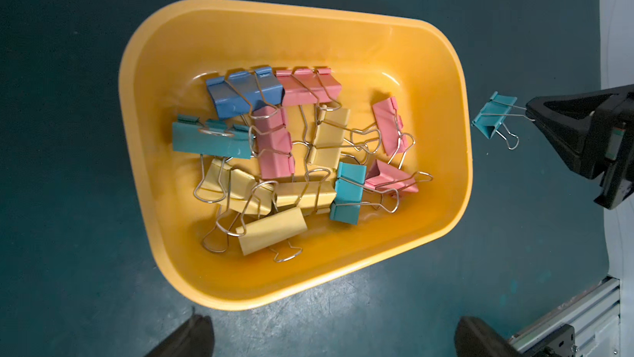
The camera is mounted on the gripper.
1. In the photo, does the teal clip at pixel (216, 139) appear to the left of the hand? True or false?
true
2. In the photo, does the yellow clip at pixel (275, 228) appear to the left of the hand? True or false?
true
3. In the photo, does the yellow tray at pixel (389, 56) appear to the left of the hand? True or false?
false
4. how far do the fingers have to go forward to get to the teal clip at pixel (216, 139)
around 10.9 centimeters
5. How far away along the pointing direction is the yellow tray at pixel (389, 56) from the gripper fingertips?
around 19.5 centimeters
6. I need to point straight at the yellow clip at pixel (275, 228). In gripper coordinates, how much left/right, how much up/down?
4.4 centimeters to the left and 2.6 centimeters down
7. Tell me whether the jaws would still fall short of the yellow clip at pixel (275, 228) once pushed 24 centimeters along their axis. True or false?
false
